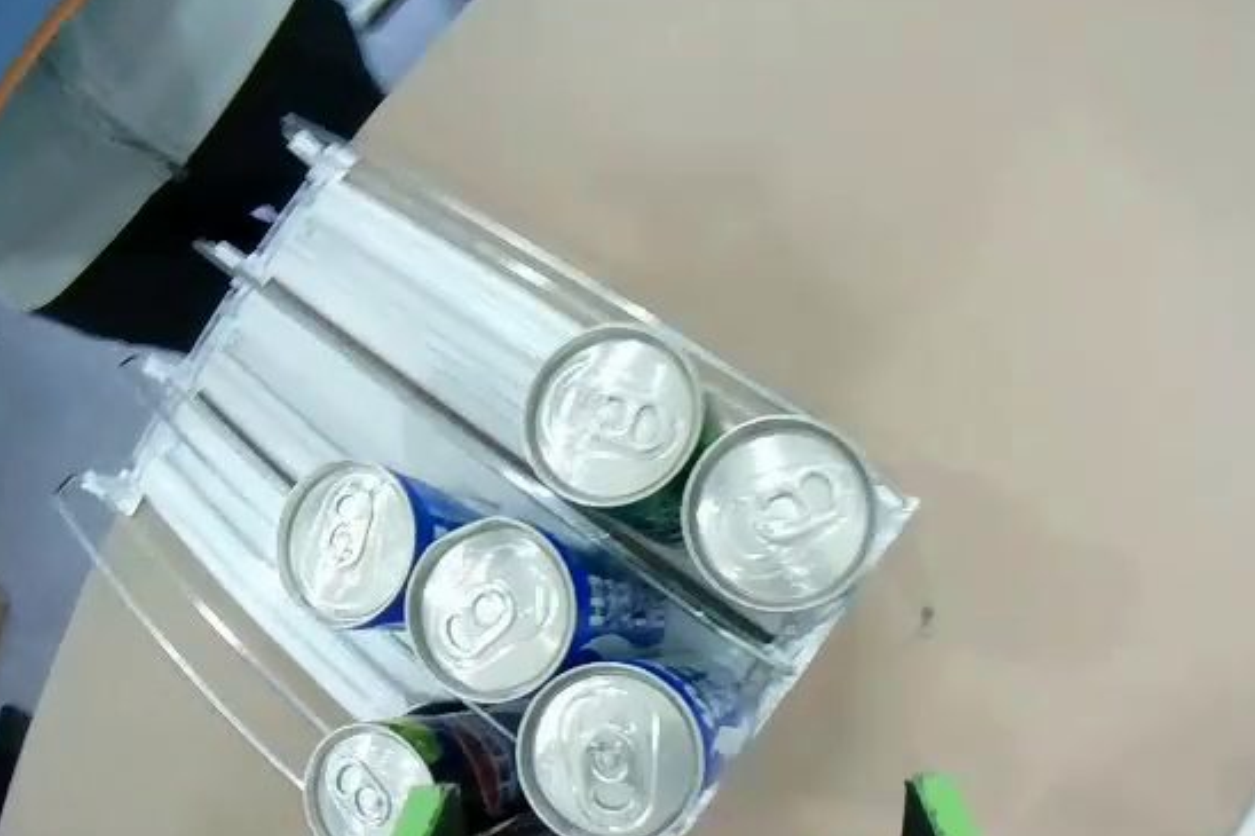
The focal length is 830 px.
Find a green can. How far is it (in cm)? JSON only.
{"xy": [619, 424], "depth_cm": 22.6}
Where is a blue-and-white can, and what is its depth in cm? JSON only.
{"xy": [353, 532], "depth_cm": 23.7}
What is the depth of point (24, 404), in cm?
157.0
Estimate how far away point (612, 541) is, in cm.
36.1
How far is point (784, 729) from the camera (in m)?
0.348
